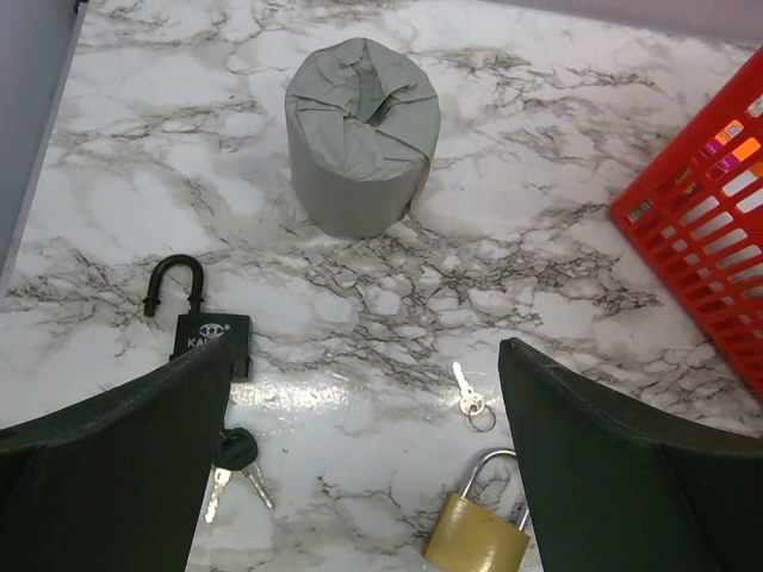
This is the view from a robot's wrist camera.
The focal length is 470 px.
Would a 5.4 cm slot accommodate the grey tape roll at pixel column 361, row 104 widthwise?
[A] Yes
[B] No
[B]
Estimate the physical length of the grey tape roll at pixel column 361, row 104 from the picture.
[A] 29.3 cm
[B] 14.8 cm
[B]
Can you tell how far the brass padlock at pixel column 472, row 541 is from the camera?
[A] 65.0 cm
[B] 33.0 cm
[B]
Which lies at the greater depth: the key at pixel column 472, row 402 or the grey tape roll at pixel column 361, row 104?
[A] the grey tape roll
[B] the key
[B]
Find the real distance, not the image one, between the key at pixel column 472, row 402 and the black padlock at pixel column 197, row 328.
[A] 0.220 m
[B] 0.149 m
[A]
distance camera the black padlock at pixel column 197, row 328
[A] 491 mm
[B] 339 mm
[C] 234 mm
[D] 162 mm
[B]
